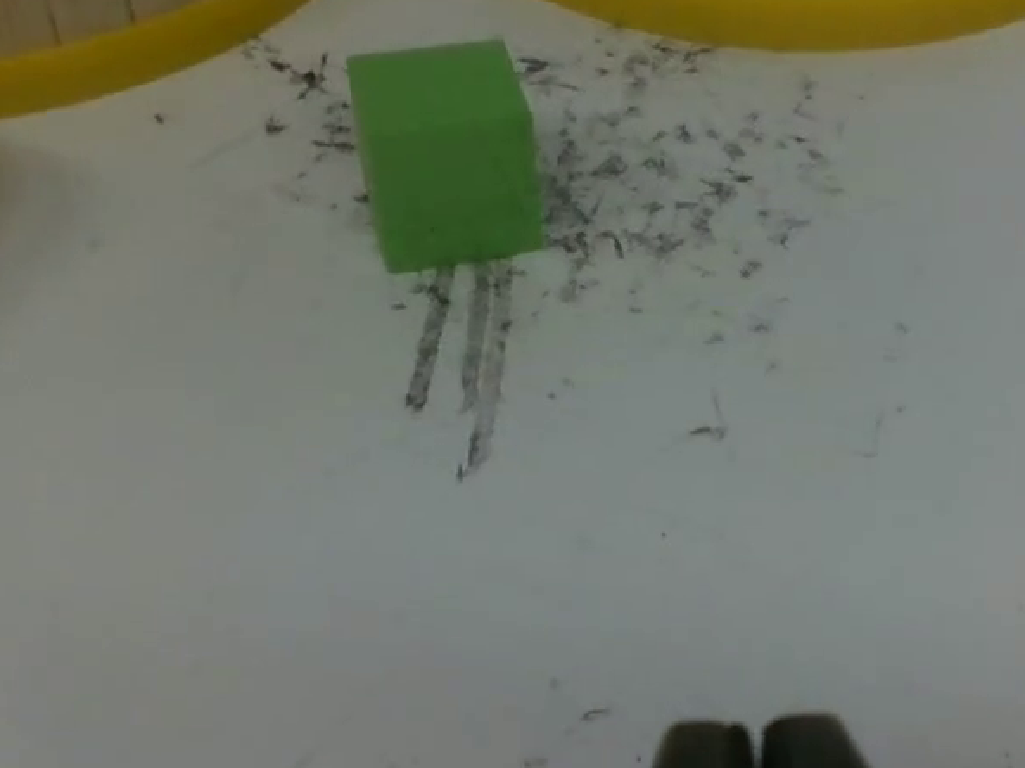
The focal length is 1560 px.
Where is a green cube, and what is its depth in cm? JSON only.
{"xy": [443, 115], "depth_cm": 33.2}
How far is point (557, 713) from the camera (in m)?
0.264
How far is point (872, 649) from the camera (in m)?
0.275
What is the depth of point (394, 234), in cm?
34.2
